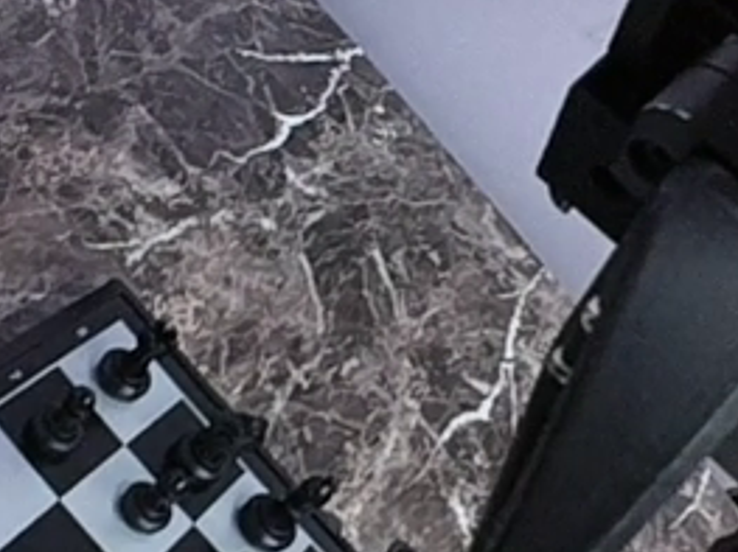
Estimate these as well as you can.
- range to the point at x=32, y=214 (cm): 33.0
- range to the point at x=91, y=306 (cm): 30.6
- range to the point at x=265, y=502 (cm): 29.8
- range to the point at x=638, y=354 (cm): 9.5
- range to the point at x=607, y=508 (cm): 9.4
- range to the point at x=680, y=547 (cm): 50.0
